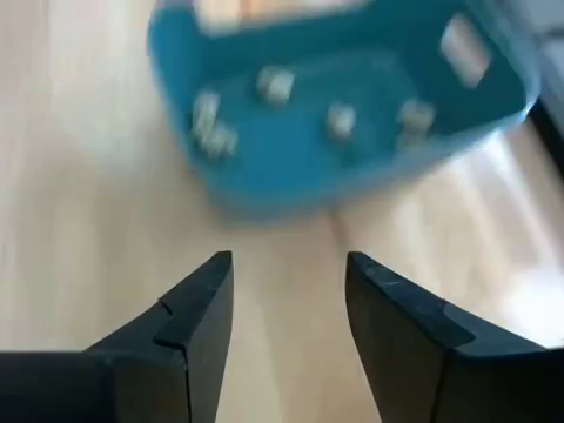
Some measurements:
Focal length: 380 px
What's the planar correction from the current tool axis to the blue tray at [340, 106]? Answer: It's 3.5cm right and 3.3cm up in the gripper's frame.
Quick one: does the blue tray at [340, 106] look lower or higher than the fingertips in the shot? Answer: In the shot, the blue tray at [340, 106] appears higher than the fingertips.
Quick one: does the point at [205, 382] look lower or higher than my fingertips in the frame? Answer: In the frame, the point at [205, 382] appears lower than the fingertips.
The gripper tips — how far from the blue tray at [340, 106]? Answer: Estimated at 13.8cm.
